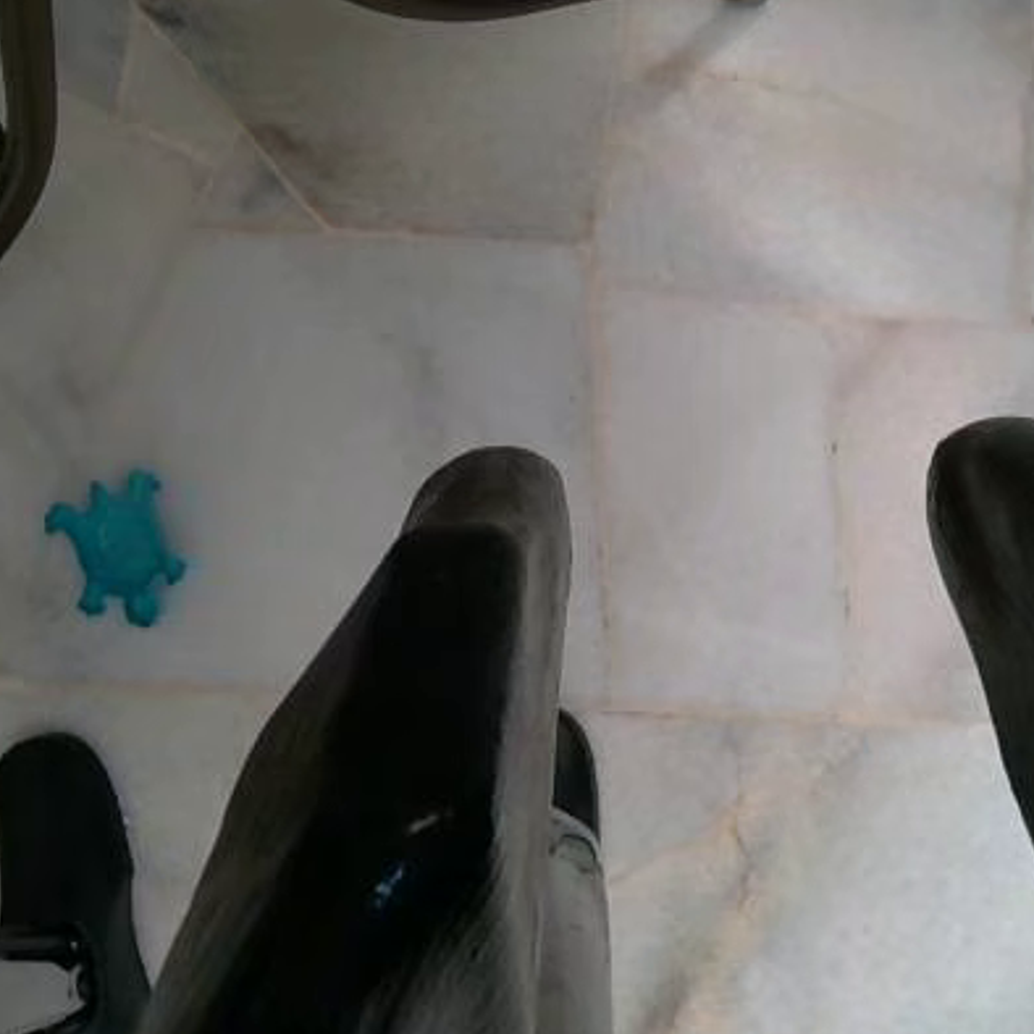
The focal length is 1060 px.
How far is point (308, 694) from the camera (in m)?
0.064
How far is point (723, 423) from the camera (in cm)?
66.5
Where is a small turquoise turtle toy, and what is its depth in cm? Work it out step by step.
Location: (119, 539)
Endpoints: (95, 483), (141, 625)
Size in pixels = sqrt((141 - 95)^2 + (625 - 483)^2) = 149 px
Actual size: about 9.2 cm
Depth = focal length * actual size / size in pixels = 1060 * 9.2 / 149 = 65.4 cm
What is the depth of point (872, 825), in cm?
63.1
